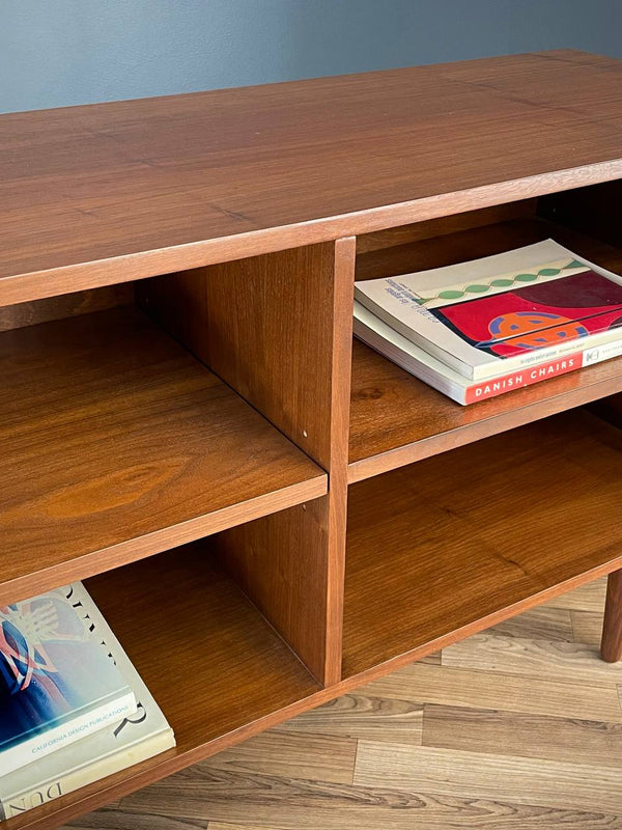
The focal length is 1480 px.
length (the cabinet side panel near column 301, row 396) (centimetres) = 41
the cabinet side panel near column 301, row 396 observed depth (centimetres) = 136
